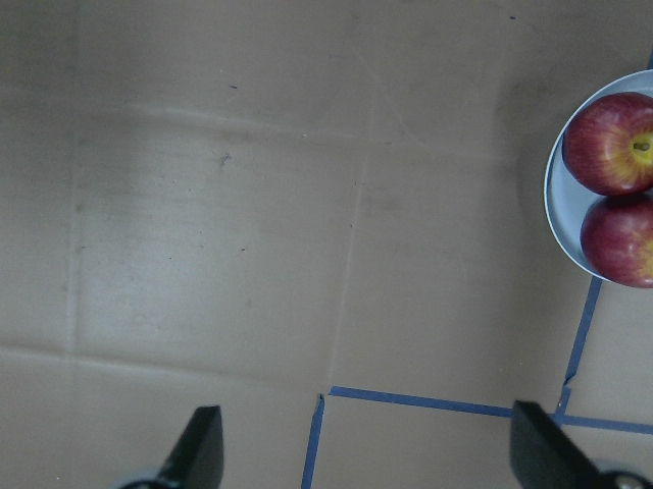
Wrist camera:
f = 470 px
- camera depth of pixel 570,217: 43 centimetres
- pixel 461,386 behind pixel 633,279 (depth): 9 centimetres
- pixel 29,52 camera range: 40 centimetres
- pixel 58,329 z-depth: 45 centimetres
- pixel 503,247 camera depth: 44 centimetres
